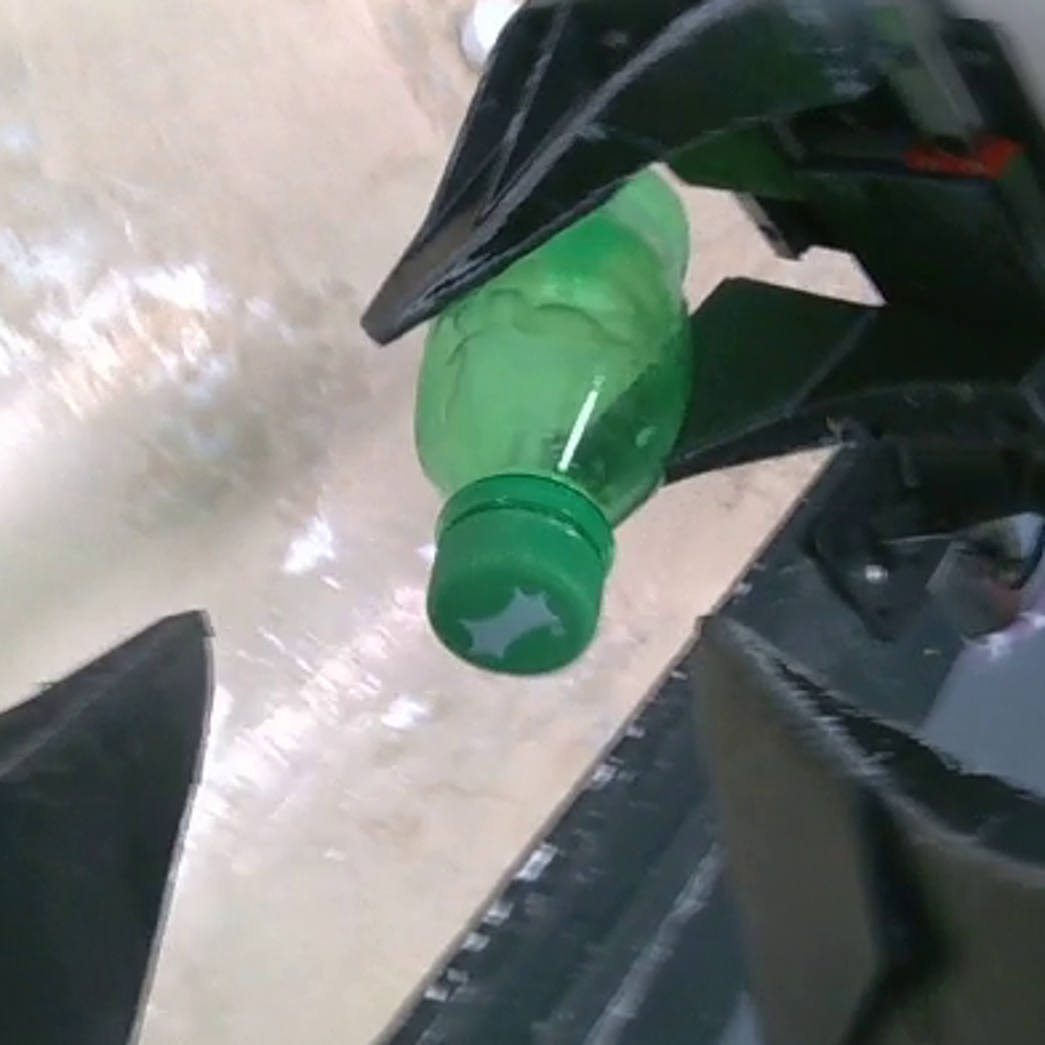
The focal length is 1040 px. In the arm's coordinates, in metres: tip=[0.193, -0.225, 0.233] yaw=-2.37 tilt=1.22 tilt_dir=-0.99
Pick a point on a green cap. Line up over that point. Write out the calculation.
Green cap: at (515, 593)
Where the gripper would land: (150, 738)
Gap right in the picture: about 0.018 m
Gap up in the picture: about 0.010 m
Picture right, in the arm's axes = (cos(yaw), sin(yaw)) = (cos(-2.37), sin(-2.37)) = (-0.717, -0.697)
Picture up, in the arm's axes = (-sin(yaw), cos(yaw)) = (0.697, -0.717)
Move = gap right * picture right + gap up * picture up = 0.018 * (-0.717, -0.697) + 0.010 * (0.697, -0.717) = (-0.006, -0.020) m
New position = tip + move = (0.193, -0.225) + (-0.006, -0.020) = (0.187, -0.245) m
Distance to move = sqrt((-0.006)^2 + (-0.020)^2) = 0.021 m
Lined up to begin with (within 0.02 m)? 0.021 >= 0.02, so no
